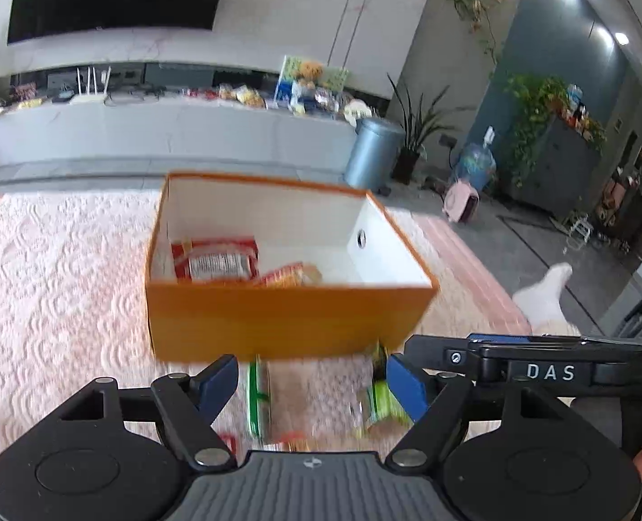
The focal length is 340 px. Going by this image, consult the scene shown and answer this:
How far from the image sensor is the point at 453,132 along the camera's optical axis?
7.565 ft

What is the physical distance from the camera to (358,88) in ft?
6.243

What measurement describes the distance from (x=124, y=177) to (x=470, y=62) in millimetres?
2306

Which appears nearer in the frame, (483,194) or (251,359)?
(251,359)

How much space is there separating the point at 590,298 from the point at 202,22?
294.6 centimetres

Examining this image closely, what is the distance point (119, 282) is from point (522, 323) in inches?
26.76

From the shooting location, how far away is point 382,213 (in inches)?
18.32

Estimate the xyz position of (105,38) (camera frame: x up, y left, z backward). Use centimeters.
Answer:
(122.2, 113.2, -121.4)

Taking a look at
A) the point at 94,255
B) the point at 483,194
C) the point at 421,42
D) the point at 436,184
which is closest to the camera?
the point at 94,255

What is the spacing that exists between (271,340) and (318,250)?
0.238 m

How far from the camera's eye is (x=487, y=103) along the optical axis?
84.34 inches

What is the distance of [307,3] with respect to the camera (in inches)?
57.23

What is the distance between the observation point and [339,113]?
5.977 ft

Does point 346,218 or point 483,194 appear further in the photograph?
point 483,194

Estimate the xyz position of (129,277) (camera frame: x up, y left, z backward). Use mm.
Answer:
(-19, 249, -385)

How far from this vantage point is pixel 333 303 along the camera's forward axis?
31.0cm

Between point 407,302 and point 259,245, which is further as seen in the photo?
point 259,245

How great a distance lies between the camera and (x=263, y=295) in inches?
10.98

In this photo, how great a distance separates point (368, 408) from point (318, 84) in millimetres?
1904

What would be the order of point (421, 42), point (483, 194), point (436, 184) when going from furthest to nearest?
point (483, 194)
point (436, 184)
point (421, 42)

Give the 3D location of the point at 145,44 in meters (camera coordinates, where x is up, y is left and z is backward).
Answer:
(1.184, 0.924, -1.341)

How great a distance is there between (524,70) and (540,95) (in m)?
0.233

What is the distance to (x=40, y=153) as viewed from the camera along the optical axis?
1.256 metres
